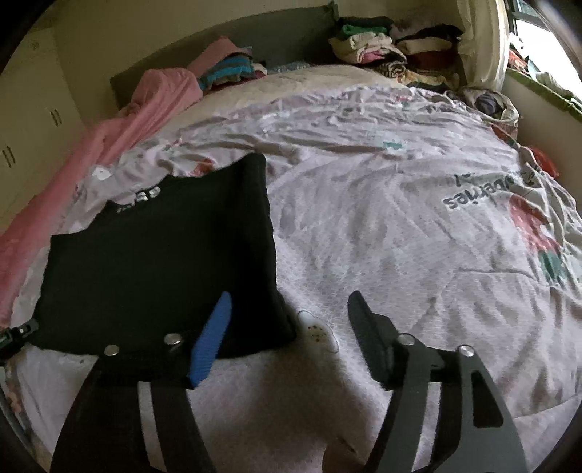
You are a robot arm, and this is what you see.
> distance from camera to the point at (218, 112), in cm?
67.0cm from the camera.
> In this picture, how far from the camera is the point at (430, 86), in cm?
That's 100.2cm.
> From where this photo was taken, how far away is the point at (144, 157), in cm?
It's 43.1cm away.
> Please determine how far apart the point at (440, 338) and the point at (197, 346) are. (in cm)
About 12.8cm, straight-line.
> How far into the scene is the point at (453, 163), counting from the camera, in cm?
Maybe 21.5cm.
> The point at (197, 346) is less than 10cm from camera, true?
Yes
